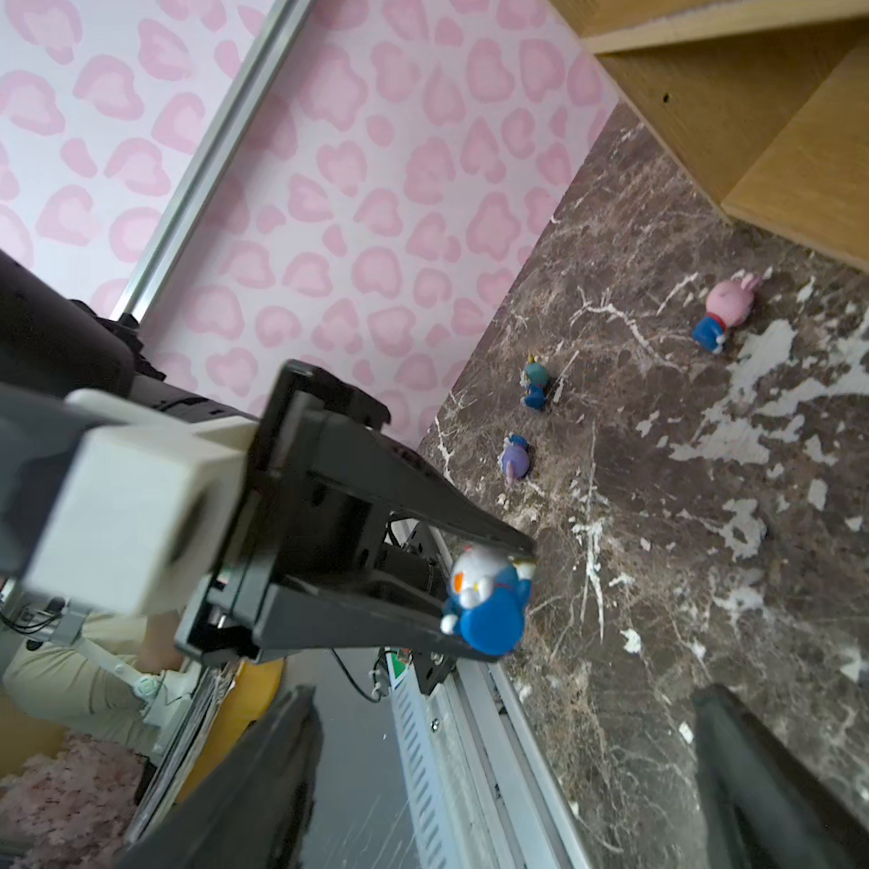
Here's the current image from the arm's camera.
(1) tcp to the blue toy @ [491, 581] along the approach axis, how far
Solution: That'd be 0.055 m.
